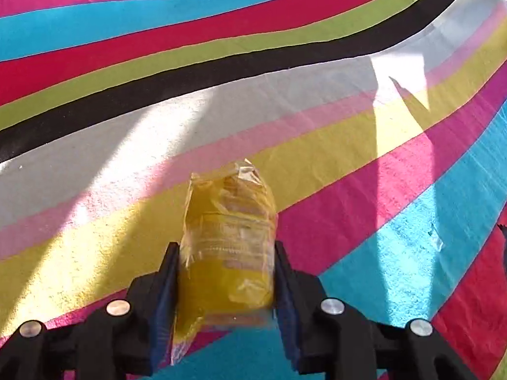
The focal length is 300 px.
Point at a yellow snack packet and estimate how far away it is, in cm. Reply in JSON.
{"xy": [227, 249], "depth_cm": 9.1}
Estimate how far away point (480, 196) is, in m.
0.19
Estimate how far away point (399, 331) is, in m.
0.07
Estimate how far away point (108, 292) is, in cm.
13.1
